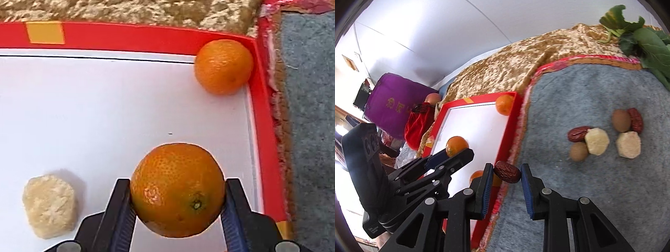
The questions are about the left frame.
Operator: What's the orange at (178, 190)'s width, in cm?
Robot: 3.2 cm
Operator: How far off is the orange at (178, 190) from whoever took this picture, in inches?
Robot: 3.9 in
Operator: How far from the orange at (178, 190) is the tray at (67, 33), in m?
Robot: 0.140 m
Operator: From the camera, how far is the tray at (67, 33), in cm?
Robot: 19.7 cm
